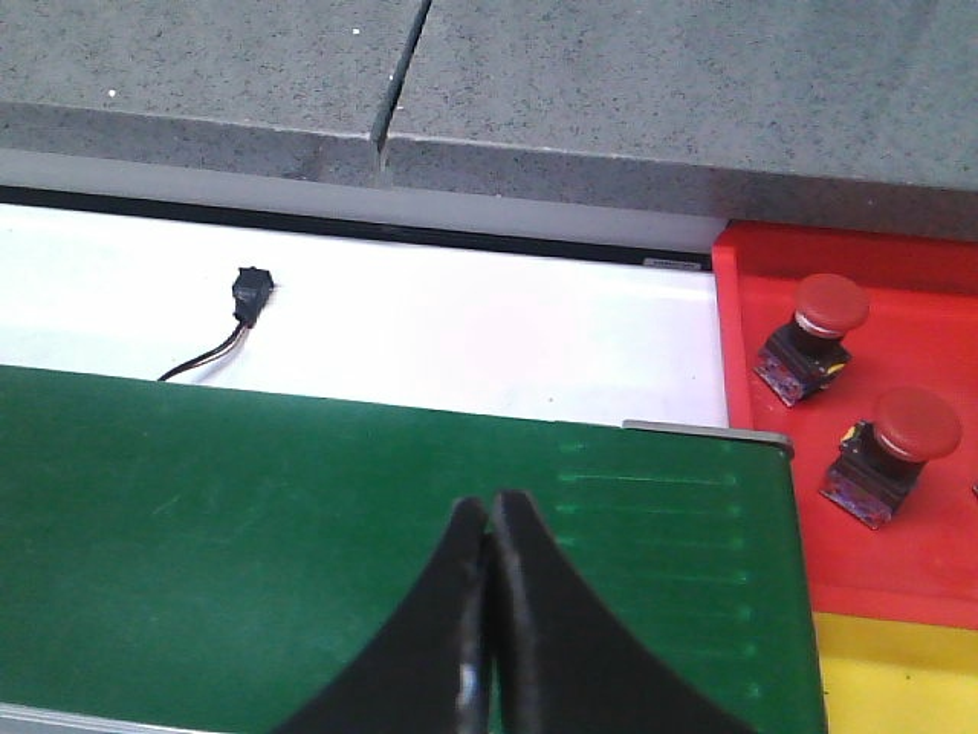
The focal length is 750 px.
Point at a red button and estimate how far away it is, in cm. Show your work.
Position in the image: (914, 424)
Edges: (918, 389), (918, 461)
Size in pixels = 461 − 389 = 72 px
Physical size ≈ 3.5 cm
Distance = focal length × physical size / size in pixels = 750 × 3.5 / 72 = 36.5 cm
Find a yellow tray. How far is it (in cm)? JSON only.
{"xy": [894, 676], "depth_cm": 35.3}
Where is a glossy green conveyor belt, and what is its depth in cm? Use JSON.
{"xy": [208, 546], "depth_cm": 31.7}
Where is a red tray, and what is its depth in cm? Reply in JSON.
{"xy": [911, 569], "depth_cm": 38.4}
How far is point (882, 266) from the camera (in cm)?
48.1
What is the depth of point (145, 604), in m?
0.303
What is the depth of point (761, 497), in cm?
33.4
